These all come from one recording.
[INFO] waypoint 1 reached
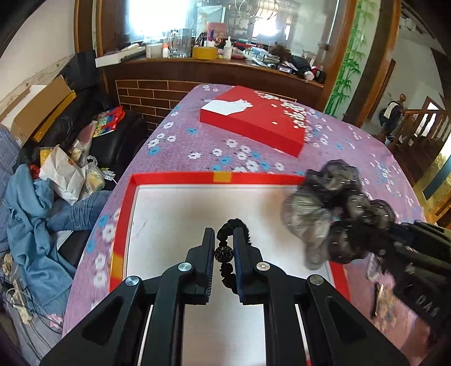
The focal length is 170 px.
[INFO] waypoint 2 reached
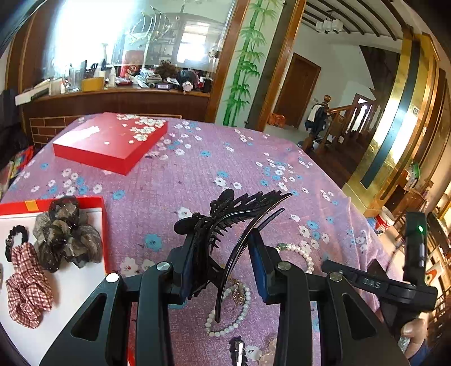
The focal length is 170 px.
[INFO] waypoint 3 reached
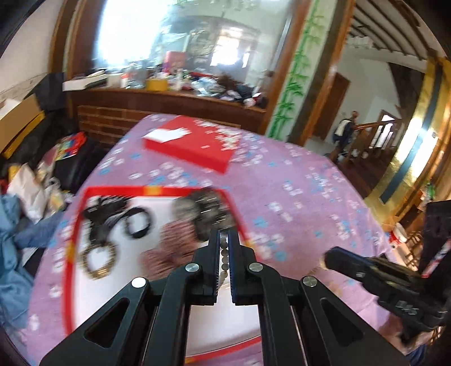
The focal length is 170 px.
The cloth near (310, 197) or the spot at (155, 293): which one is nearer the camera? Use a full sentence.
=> Measured from the camera, the closer of the cloth near (310, 197) and the spot at (155, 293) is the spot at (155, 293).
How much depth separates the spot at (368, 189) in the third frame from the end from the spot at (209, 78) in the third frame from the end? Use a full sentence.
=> The depth gap between the spot at (368, 189) in the third frame from the end and the farther spot at (209, 78) in the third frame from the end is 32.0 cm.
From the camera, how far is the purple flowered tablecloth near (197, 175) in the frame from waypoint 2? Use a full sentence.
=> The purple flowered tablecloth near (197, 175) in the frame from waypoint 2 has a depth from the camera of 34.3 cm.
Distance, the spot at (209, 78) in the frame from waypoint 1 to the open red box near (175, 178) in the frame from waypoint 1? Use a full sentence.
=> A string stretched from the spot at (209, 78) in the frame from waypoint 1 to the open red box near (175, 178) in the frame from waypoint 1 would measure 61.5 cm.
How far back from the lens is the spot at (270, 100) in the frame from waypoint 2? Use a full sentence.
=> The spot at (270, 100) in the frame from waypoint 2 sits 72.3 cm from the camera.
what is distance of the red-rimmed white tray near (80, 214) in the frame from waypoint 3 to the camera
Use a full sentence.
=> As far as I can tell, the red-rimmed white tray near (80, 214) in the frame from waypoint 3 is 20.1 cm from the camera.
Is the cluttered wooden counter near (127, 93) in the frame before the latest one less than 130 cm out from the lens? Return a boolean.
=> true
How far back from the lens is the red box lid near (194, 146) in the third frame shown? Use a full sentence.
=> The estimated depth of the red box lid near (194, 146) in the third frame shown from the camera is 43.1 cm.
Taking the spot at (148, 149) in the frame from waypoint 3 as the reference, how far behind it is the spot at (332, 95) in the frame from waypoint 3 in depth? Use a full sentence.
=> The front-to-back separation from the spot at (148, 149) in the frame from waypoint 3 back to the spot at (332, 95) in the frame from waypoint 3 is 313.2 cm.
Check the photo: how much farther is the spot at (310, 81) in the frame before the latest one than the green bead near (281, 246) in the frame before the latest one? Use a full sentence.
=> Measured from the camera, the spot at (310, 81) in the frame before the latest one sits behind the green bead near (281, 246) in the frame before the latest one by 339.0 cm.
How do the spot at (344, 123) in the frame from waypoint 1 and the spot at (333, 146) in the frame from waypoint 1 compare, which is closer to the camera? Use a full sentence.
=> Checking the spot at (344, 123) in the frame from waypoint 1 against the spot at (333, 146) in the frame from waypoint 1, the one with less depth is the spot at (333, 146) in the frame from waypoint 1.
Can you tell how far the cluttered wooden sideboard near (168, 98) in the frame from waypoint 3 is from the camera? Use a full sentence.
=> The cluttered wooden sideboard near (168, 98) in the frame from waypoint 3 has a depth from the camera of 69.7 cm.
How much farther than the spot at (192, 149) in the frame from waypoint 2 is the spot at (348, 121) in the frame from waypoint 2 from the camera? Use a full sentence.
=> The spot at (348, 121) in the frame from waypoint 2 is farther from the camera than the spot at (192, 149) in the frame from waypoint 2 by 193.7 cm.
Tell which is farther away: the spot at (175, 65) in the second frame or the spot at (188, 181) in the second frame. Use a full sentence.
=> For the spot at (175, 65) in the second frame versus the spot at (188, 181) in the second frame, the deeper object is the spot at (175, 65) in the second frame.
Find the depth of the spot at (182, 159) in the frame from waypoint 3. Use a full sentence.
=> In camera coordinates, the spot at (182, 159) in the frame from waypoint 3 has a depth of 42.6 cm.
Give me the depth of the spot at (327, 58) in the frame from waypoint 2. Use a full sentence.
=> The camera sees the spot at (327, 58) in the frame from waypoint 2 at a depth of 312.3 cm.
